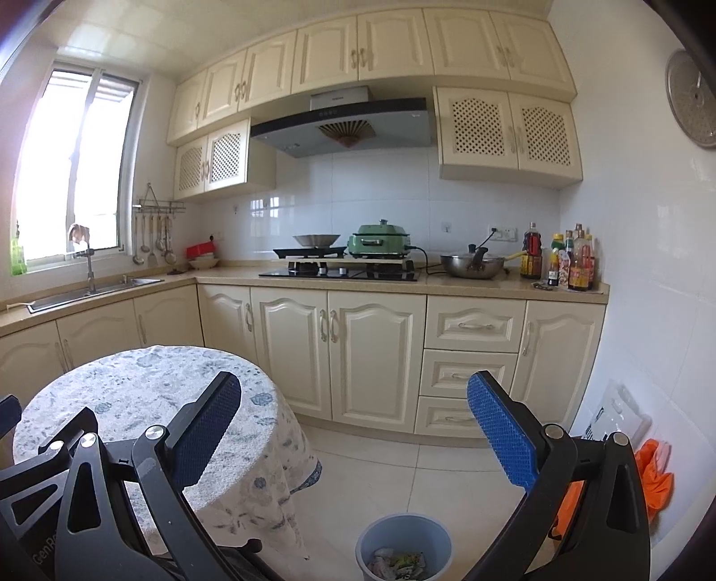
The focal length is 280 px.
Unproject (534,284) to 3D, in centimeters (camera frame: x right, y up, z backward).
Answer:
(79.0, 4.0, -100.2)

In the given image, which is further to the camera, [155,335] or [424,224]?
[424,224]

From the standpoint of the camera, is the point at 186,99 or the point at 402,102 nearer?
the point at 402,102

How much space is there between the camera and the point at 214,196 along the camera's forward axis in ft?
5.673

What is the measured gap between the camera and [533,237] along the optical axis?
1086 millimetres

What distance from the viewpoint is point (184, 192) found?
5.295 feet

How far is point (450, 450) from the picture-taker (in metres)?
1.082

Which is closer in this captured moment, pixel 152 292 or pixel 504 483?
pixel 504 483

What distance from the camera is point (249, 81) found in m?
1.197

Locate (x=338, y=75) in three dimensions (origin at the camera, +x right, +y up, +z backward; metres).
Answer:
(-0.064, 1.079, -1.052)

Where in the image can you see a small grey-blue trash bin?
(404, 546)

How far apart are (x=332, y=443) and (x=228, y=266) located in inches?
55.55

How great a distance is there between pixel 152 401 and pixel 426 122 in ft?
4.541

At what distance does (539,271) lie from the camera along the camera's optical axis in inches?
43.79

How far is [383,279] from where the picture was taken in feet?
3.671

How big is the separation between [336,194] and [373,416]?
124.9cm

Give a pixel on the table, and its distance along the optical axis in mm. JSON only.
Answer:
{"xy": [134, 393], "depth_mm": 367}

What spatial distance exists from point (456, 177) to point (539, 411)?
1222 mm

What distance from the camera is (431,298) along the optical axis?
99.1 centimetres

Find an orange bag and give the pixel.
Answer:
(656,474)
